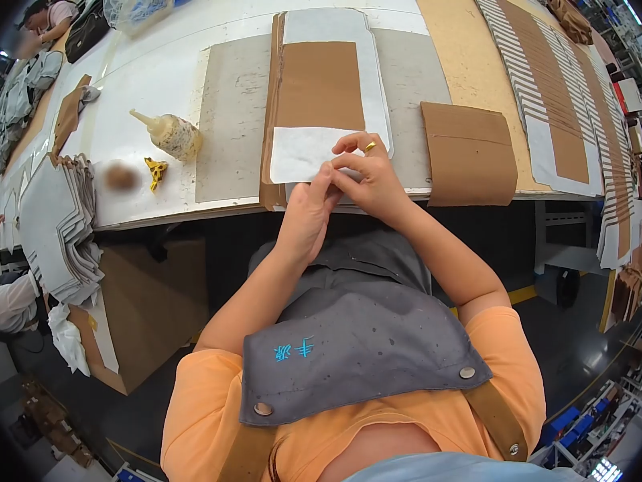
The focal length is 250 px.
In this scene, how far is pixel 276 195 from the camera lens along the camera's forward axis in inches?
14.70

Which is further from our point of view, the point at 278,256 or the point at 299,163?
the point at 299,163

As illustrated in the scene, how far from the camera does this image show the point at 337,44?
34.9 cm

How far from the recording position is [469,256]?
293 millimetres

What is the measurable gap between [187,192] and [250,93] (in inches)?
8.47

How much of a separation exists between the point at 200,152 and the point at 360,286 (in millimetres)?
360

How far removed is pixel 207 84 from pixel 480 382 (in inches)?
24.01

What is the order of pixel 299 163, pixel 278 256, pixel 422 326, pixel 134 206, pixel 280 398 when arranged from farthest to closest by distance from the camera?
pixel 134 206, pixel 299 163, pixel 278 256, pixel 422 326, pixel 280 398

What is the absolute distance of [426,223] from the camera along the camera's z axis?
11.52 inches

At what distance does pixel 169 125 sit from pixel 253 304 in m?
0.29

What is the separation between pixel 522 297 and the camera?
107.8cm

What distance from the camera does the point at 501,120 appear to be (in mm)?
361

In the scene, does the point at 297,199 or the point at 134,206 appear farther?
the point at 134,206

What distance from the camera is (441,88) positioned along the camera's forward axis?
0.38m

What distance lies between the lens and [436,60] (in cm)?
36.9

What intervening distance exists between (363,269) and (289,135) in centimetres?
23.7

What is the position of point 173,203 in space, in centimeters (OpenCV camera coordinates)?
(-27.3, -6.6, 39.6)

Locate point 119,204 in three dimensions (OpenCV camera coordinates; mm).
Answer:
(-429, -73, 392)

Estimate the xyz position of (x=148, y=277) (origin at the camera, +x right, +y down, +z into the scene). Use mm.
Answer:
(-545, 118, 637)

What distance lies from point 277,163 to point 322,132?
0.08 m

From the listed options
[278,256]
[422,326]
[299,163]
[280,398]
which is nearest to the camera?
[280,398]

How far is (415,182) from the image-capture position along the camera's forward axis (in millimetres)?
391
